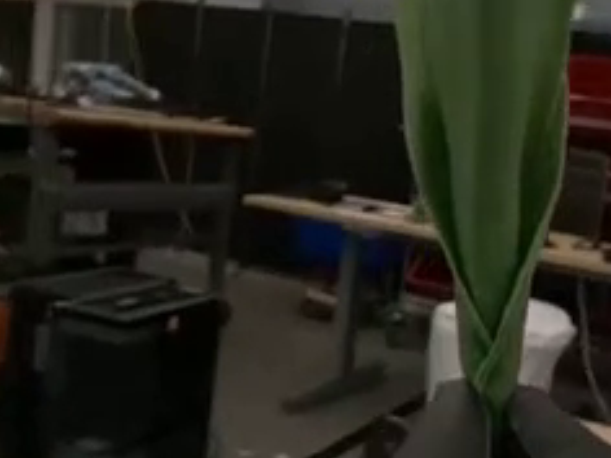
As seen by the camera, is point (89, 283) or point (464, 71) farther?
point (89, 283)

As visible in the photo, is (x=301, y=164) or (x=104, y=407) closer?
(x=104, y=407)

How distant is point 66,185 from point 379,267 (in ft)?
4.315

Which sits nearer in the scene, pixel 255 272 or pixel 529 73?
pixel 529 73

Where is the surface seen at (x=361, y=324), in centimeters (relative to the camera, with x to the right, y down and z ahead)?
(26.8, 44.7, 388.6)

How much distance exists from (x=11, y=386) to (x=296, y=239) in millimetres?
2234

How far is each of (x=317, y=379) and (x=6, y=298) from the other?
126.8 cm

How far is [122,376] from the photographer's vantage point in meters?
2.175

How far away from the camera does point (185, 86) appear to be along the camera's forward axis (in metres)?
4.782

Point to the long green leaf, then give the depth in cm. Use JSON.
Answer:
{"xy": [490, 71], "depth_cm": 10.1}

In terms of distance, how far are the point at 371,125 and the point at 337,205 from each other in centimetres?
119.2

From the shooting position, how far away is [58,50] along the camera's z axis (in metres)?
5.177

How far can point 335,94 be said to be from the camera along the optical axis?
4405 mm

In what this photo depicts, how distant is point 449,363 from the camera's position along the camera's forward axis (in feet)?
7.361

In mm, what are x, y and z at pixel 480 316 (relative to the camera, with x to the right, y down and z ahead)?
(21, 11, 100)

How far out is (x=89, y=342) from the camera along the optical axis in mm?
2182

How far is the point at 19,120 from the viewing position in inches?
134.39

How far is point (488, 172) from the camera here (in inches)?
4.00
